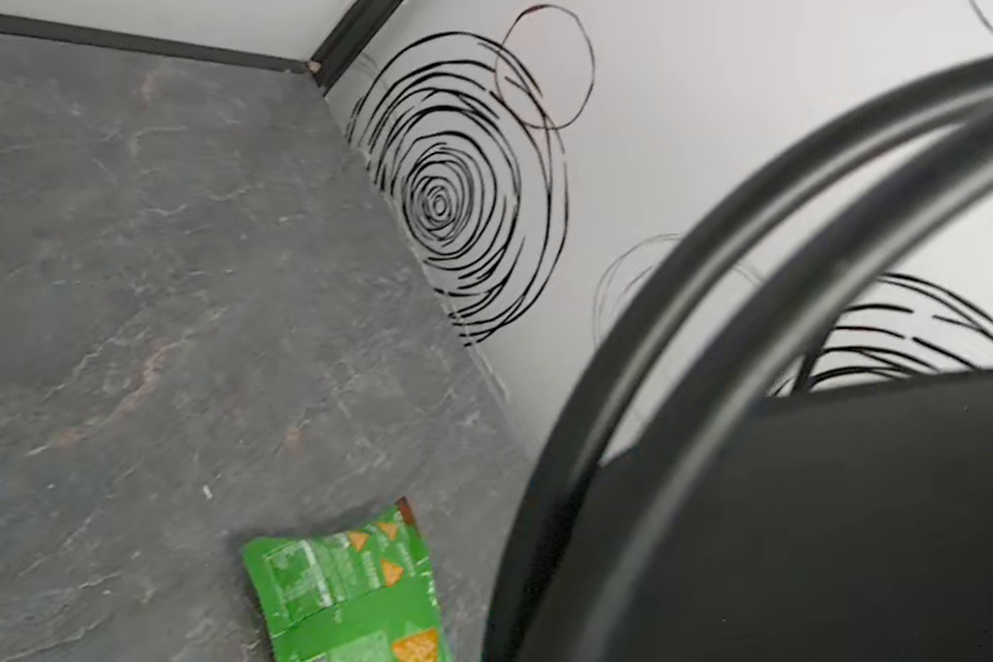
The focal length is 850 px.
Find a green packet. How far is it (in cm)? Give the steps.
Position in the image: (346, 593)
Edges: (275, 657), (438, 610)
Size in the image = √((438 - 275)² + (657 - 610)²) = 170 px
Actual size ≈ 11.3 cm
Depth = focal length · actual size / size in the image = 850 · 11.3 / 170 = 56.5 cm
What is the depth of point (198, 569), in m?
0.525
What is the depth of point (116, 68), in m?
0.743
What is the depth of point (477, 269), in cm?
92.6
